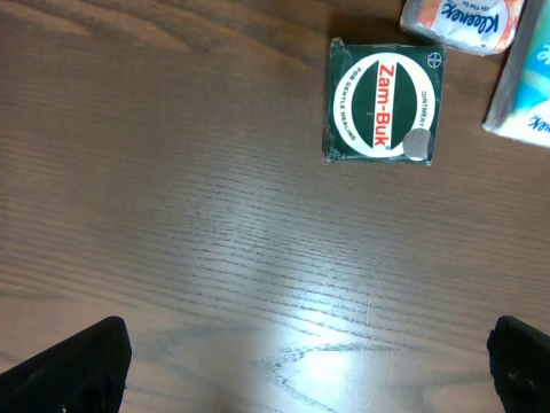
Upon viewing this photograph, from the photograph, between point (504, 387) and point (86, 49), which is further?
point (86, 49)

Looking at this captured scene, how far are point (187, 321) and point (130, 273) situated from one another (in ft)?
0.17

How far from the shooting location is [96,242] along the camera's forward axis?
0.27 meters

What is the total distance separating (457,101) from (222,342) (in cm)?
22.9

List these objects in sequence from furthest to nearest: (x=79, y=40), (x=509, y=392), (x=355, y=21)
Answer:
(x=79, y=40)
(x=355, y=21)
(x=509, y=392)

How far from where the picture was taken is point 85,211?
0.26 metres

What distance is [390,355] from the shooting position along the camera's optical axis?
0.27 m

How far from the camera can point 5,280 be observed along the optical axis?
0.931 feet

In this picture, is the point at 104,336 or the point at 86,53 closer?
the point at 104,336

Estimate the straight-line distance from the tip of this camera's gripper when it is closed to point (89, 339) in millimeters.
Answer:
49

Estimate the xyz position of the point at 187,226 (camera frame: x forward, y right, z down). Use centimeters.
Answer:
(25.6, -5.8, 1.4)

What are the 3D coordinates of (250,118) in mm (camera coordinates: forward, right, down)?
(232, -15, -54)

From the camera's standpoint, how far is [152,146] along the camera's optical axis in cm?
24.3

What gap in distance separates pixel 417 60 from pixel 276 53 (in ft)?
0.26

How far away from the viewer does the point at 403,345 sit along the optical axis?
26.3cm

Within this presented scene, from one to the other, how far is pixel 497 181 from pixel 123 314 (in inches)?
10.84

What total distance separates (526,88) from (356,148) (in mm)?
92

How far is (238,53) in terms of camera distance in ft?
0.73

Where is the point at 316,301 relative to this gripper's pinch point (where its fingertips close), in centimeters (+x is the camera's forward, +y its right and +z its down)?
(16.6, 2.3, 3.3)

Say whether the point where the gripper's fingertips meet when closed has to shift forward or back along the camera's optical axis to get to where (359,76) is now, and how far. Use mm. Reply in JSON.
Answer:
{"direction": "forward", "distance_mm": 100}

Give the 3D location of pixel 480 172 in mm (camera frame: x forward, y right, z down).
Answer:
(224, 130, -21)

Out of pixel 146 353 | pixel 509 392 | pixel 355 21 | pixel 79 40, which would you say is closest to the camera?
pixel 509 392

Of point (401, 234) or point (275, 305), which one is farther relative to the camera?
point (275, 305)

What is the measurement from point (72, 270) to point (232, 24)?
0.657 feet

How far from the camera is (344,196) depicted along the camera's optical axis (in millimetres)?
238

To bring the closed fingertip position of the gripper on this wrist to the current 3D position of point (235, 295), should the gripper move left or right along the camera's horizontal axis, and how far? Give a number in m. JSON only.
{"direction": "left", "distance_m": 0.034}

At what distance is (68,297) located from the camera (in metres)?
0.28
